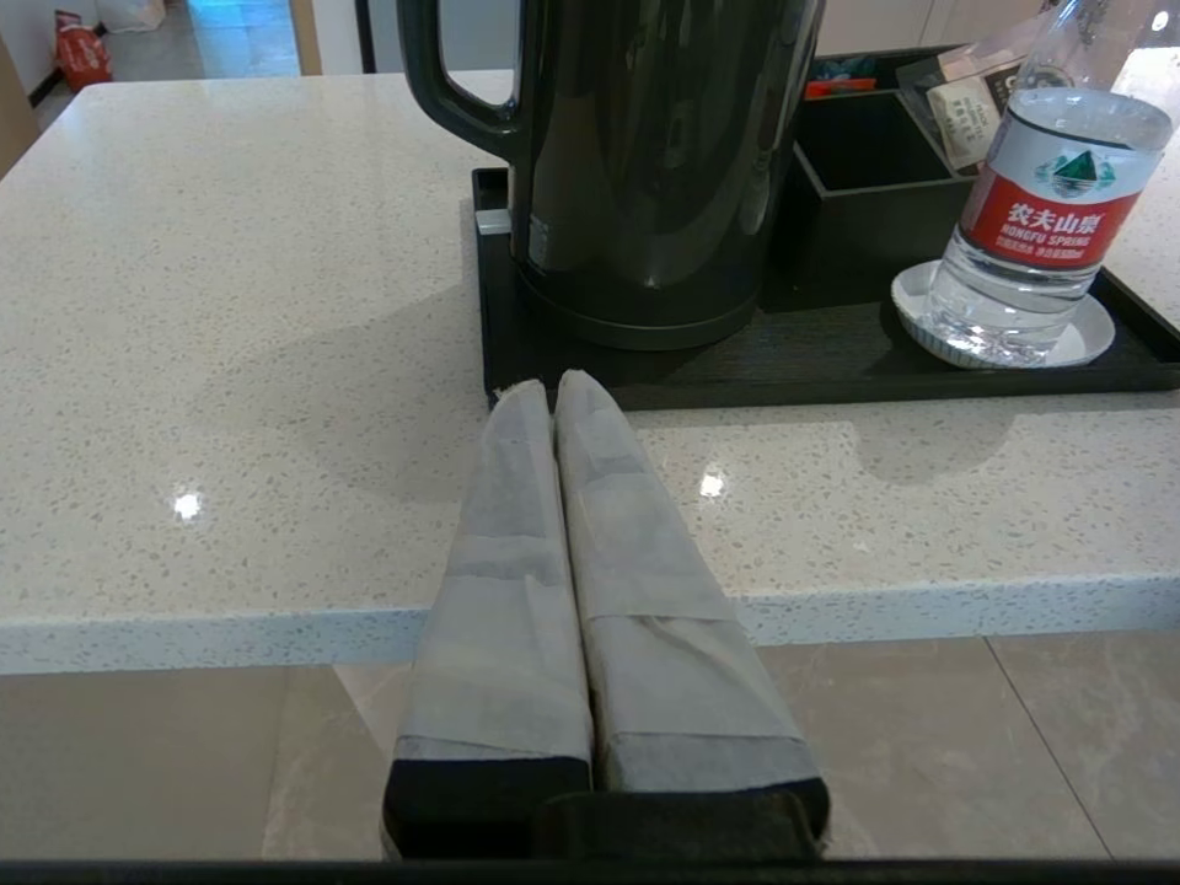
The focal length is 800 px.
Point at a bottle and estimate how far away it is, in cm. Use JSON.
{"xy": [1113, 71], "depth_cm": 30.3}
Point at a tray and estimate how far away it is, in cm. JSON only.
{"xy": [824, 354], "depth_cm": 41.9}
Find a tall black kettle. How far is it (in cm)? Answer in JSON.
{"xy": [638, 133], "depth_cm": 33.3}
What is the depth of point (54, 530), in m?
0.360
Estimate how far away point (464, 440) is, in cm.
39.3
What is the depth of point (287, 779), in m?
1.160
